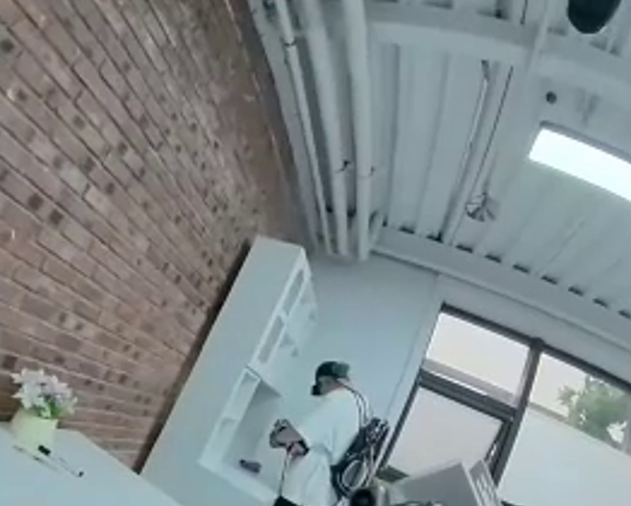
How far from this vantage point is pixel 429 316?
9.740 ft

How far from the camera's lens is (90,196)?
0.898 m

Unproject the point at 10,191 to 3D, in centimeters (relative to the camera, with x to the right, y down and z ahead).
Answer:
(-67.3, -18.3, 65.7)

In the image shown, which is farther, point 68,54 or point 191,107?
point 191,107

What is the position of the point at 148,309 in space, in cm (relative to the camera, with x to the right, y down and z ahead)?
(-62.3, 19.9, 125.7)

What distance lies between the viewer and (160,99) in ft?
3.599

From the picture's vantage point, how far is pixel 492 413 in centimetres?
279.7

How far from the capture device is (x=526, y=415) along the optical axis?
9.077ft

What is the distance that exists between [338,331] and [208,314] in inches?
55.05

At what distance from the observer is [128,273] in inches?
43.95

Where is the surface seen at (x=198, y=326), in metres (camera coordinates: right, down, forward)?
(-0.555, 0.346, 1.667)

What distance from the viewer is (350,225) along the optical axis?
9.184 feet

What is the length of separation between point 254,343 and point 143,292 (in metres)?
0.607

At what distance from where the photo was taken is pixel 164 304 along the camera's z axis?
1.359 m

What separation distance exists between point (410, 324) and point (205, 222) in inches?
78.13

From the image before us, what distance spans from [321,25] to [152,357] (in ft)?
5.045

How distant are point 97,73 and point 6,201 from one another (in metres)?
0.426

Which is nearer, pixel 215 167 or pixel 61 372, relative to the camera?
pixel 61 372

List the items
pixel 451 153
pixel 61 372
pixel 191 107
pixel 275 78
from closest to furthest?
pixel 61 372, pixel 191 107, pixel 275 78, pixel 451 153

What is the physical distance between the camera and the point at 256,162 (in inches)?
72.84

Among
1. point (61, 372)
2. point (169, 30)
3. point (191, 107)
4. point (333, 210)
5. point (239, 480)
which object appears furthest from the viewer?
point (333, 210)

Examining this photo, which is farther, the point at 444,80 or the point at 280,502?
the point at 444,80

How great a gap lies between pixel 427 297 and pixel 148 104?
257.6 centimetres
